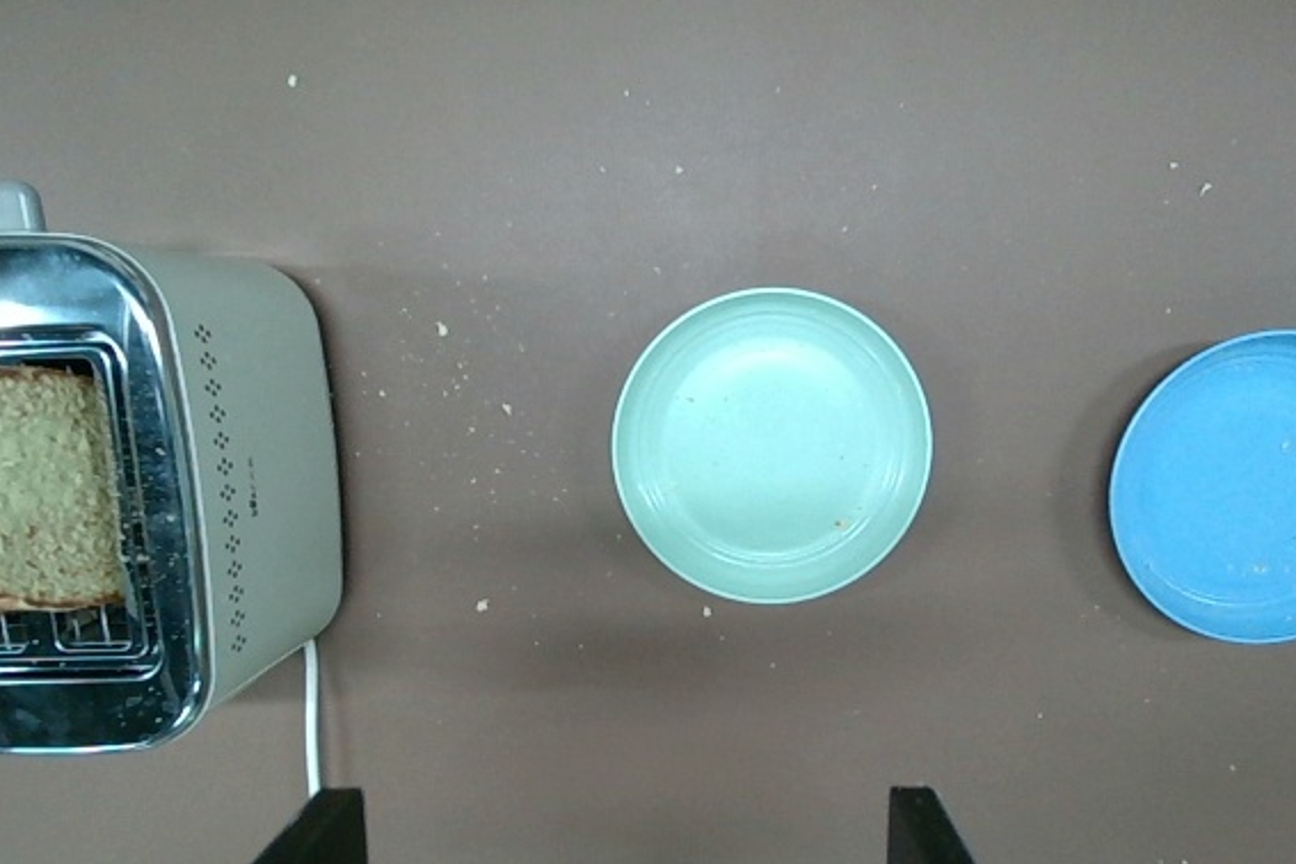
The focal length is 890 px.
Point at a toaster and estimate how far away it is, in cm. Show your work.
Location: (200, 348)
Edges: (145, 250), (145, 746)
Span in pixels = 746 - 250 = 496 px
Real span ≈ 23.7 cm
Depth = focal length × real span / span in pixels = 890 × 23.7 / 496 = 42.5 cm
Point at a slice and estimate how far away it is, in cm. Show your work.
Location: (30, 485)
Edges: (35, 366), (35, 609)
Span in pixels = 609 - 366 = 243 px
Real span ≈ 10.6 cm
Depth = focal length × real span / span in pixels = 890 × 10.6 / 243 = 38.8 cm
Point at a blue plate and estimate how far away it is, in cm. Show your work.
Location: (1260, 520)
Edges: (1260, 334), (1260, 643)
Span in pixels = 643 - 334 = 309 px
Real span ≈ 19.6 cm
Depth = focal length × real span / span in pixels = 890 × 19.6 / 309 = 56.5 cm
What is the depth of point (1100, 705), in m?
0.594
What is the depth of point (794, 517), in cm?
57.5
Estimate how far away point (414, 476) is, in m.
0.584
